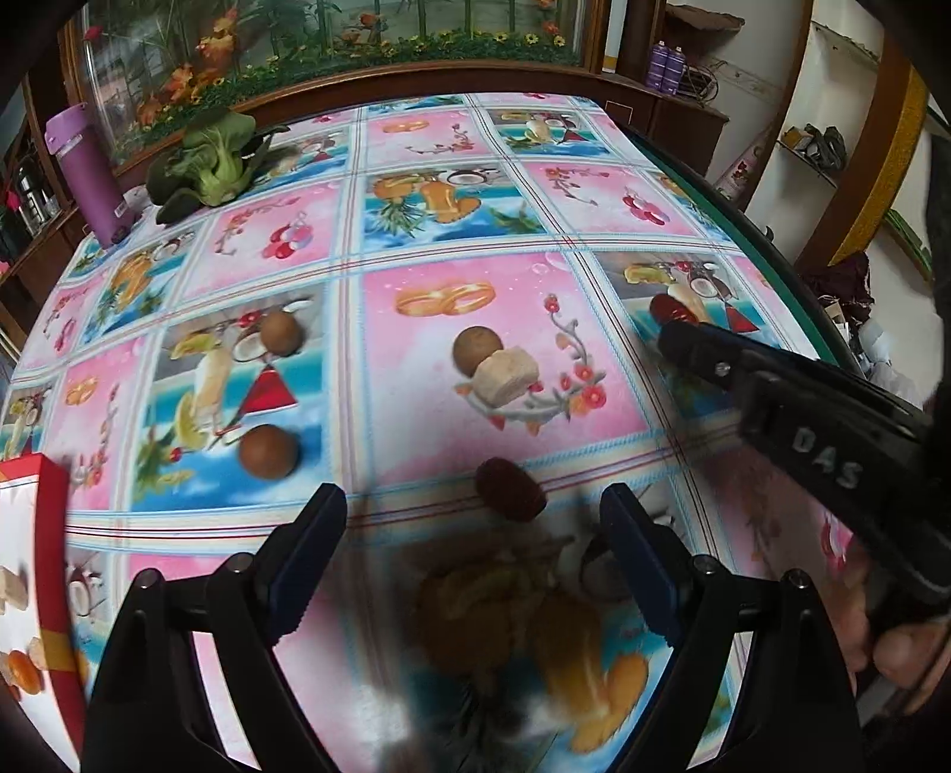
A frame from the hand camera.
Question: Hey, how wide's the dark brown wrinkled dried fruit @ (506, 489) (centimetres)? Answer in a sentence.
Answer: Width-wise, the dark brown wrinkled dried fruit @ (506, 489) comes in at 1.8 cm.

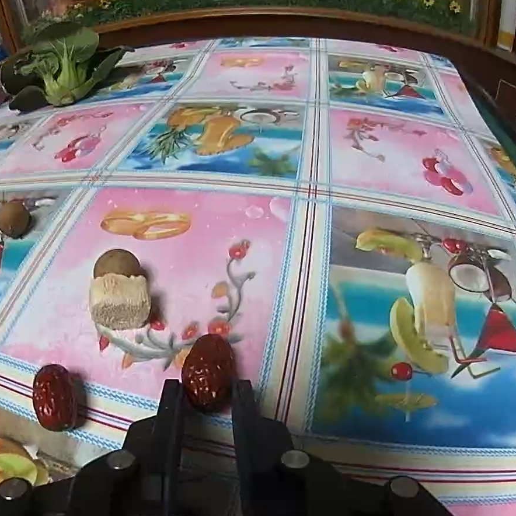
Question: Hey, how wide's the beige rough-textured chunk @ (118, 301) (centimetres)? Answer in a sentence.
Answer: Width-wise, the beige rough-textured chunk @ (118, 301) comes in at 2.5 cm.

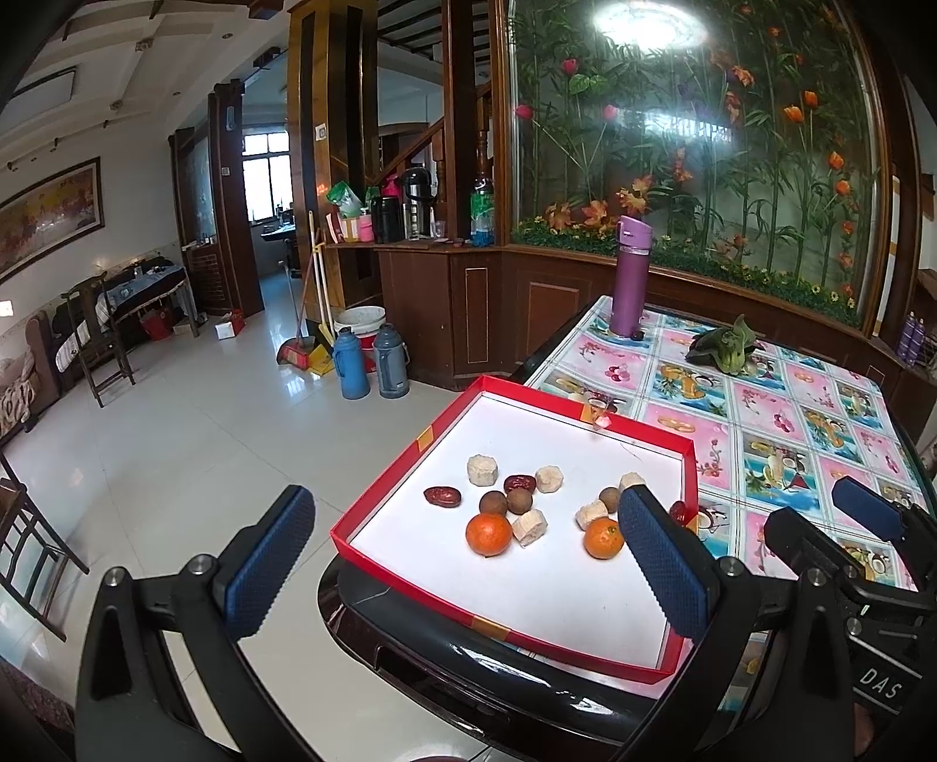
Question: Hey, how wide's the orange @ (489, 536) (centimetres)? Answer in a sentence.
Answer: Width-wise, the orange @ (489, 536) comes in at 3.4 cm.

